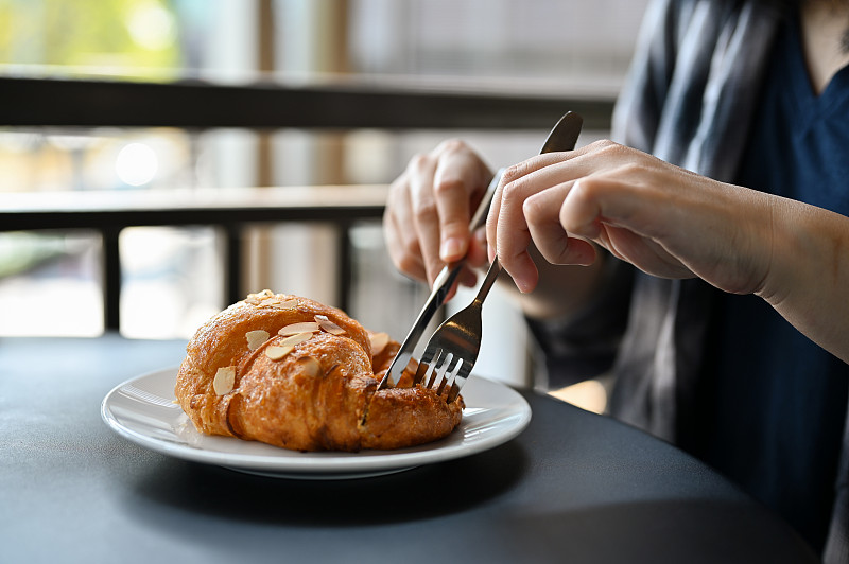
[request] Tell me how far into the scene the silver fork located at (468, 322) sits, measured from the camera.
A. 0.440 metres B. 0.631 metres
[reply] B. 0.631 metres
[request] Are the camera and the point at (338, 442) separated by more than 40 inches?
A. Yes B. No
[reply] B. No
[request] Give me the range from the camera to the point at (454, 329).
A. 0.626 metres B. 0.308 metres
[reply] A. 0.626 metres
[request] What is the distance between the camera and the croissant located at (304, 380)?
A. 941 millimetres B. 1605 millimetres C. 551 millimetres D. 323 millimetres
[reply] C. 551 millimetres
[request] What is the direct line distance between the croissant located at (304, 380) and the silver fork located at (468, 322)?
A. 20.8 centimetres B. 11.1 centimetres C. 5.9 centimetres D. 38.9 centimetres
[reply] B. 11.1 centimetres
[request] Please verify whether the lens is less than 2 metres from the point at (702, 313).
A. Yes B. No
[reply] A. Yes
